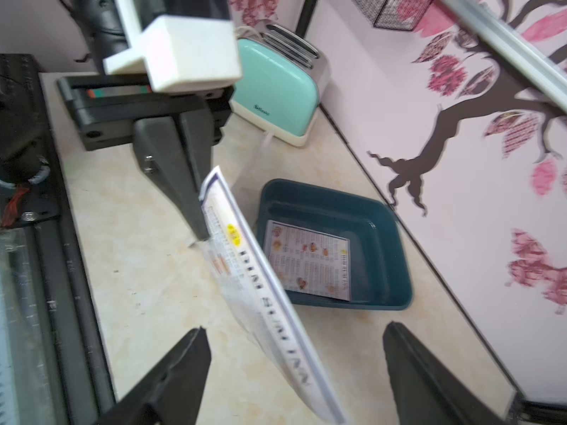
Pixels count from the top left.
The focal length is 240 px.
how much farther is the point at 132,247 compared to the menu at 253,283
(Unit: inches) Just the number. 12.0
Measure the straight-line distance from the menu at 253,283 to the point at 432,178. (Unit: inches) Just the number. 25.7
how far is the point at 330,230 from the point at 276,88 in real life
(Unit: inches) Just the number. 14.0
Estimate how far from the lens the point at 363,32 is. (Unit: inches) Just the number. 25.9
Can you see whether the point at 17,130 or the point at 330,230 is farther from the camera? point at 330,230
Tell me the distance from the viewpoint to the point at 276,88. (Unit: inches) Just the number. 22.7
